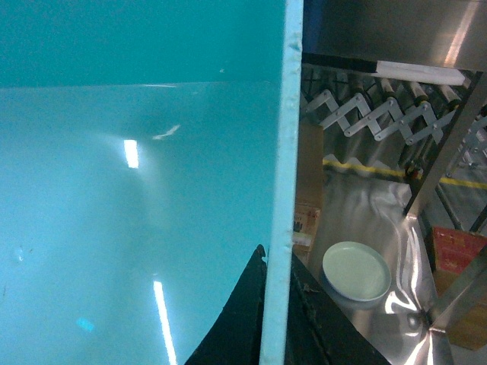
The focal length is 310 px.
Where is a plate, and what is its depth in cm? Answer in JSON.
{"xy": [358, 273], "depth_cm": 84.6}
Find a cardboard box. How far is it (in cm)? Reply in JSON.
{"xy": [457, 247], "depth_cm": 102.1}
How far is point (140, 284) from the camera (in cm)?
15.4
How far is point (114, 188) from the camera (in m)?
0.169
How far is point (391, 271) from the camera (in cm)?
85.7
